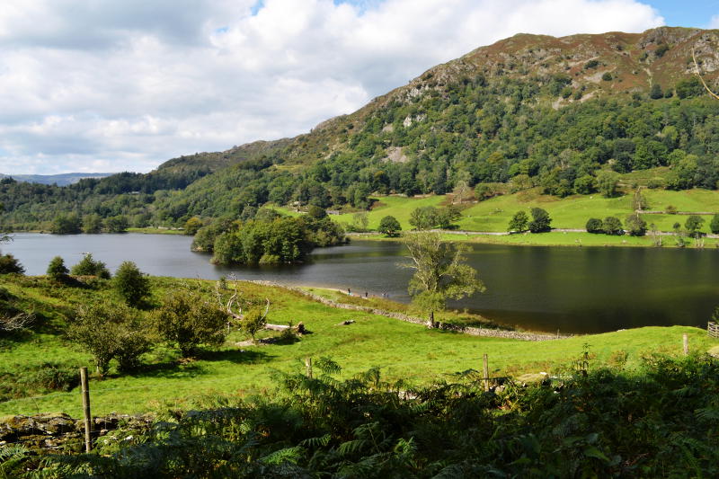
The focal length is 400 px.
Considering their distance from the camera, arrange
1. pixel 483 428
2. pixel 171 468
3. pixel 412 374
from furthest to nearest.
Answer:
pixel 412 374 > pixel 483 428 > pixel 171 468

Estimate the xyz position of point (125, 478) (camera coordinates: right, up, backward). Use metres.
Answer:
(-3.36, -3.43, -5.79)

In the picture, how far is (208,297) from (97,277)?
1299cm

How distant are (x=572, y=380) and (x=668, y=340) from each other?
21.5 m

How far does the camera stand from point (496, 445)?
643cm

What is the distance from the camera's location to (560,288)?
6500 centimetres

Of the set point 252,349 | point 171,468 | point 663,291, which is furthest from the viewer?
point 663,291

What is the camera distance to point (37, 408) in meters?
17.3

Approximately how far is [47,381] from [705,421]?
26.5 metres

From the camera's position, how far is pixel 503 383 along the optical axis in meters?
11.7

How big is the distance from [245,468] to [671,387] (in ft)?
34.9

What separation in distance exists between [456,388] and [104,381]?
67.0ft

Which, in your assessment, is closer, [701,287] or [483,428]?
[483,428]

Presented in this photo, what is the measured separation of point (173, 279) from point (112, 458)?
5340 centimetres

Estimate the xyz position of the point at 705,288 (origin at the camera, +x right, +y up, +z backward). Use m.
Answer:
(53.40, -7.64, -62.31)

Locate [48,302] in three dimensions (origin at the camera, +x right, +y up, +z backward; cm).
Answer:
(-2661, -539, -3456)

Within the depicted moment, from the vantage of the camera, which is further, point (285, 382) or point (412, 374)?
point (412, 374)

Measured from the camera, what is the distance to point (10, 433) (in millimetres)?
10406

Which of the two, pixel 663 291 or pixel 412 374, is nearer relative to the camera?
pixel 412 374

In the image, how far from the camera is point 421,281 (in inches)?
1852

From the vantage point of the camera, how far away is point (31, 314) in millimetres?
28781

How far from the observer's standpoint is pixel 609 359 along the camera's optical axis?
63.1ft

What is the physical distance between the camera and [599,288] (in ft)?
211
